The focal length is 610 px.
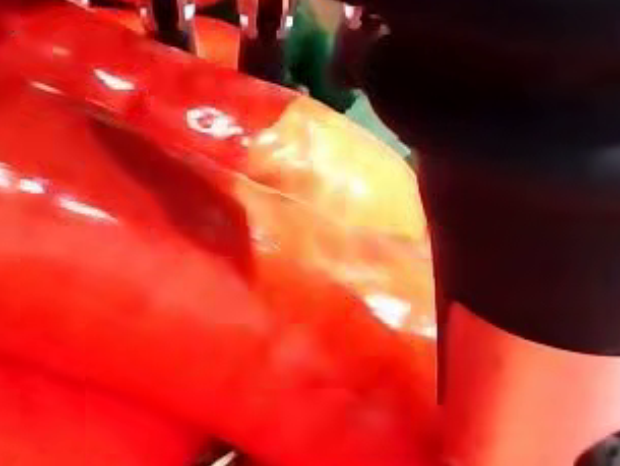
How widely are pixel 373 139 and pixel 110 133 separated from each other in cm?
5.2

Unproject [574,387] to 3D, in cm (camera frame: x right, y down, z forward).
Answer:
(2.9, 1.8, 7.4)

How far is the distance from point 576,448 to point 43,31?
0.314ft

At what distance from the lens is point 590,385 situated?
7.4 cm

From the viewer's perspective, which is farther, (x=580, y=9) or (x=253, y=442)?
(x=253, y=442)

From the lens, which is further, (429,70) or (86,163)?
(86,163)

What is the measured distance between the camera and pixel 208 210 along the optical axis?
9.0 cm

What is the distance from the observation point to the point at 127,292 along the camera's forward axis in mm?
83

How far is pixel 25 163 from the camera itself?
0.080m

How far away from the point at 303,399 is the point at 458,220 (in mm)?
40

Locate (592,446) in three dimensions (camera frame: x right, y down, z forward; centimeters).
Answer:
(3.3, 2.6, 7.8)

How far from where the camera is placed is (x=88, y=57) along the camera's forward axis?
9.7 centimetres

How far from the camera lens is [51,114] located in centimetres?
8.5

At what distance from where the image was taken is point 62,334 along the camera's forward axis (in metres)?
0.083

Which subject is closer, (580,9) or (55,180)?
(580,9)

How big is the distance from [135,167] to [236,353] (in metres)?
0.031

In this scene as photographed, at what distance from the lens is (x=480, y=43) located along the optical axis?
0.054 m

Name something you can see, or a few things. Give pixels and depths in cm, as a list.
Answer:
- orange carrot (76, 206): 8.2 cm
